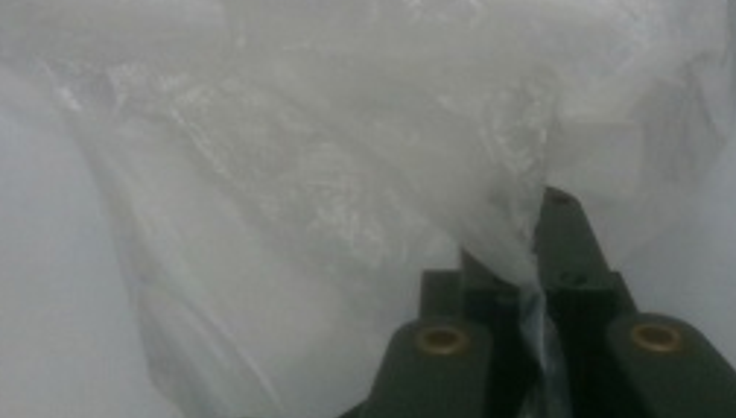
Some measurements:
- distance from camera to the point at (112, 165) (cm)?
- approximately 13.4 cm
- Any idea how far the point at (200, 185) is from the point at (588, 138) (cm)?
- approximately 7.8 cm
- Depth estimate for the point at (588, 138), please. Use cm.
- approximately 12.6 cm
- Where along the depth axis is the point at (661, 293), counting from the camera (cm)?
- approximately 12.5 cm
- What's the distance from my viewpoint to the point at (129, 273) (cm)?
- approximately 12.8 cm
